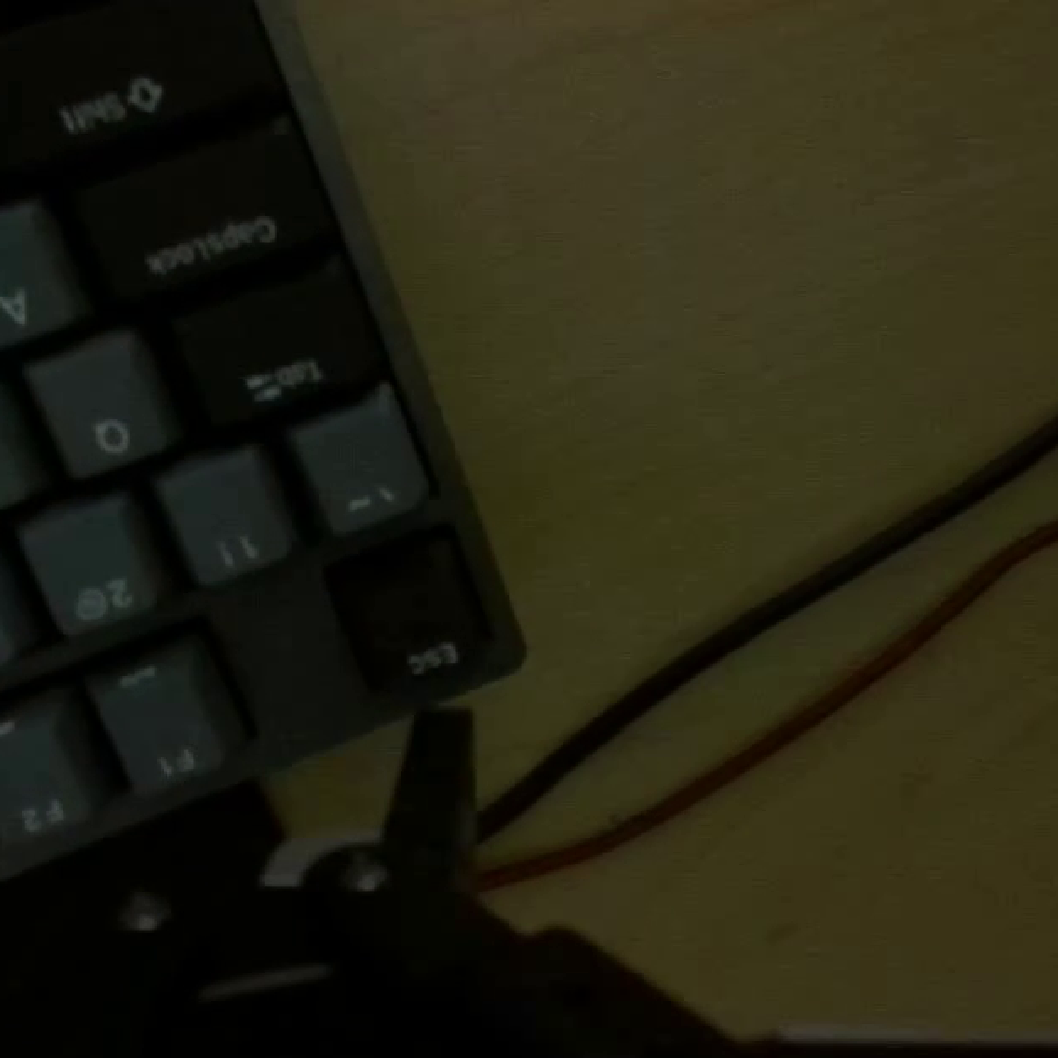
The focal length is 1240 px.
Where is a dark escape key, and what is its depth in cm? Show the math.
Position in the image: (411, 609)
Edges: (386, 546), (435, 680)
Apparent span = sqrt((435 - 386)^2 + (680 - 546)^2) = 143 px
Actual span ≈ 2.2 cm
Distance = focal length * actual span / apparent span = 1240 * 2.2 / 143 = 19.1 cm
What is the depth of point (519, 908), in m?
0.235
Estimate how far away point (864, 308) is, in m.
0.219
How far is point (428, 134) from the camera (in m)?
0.193
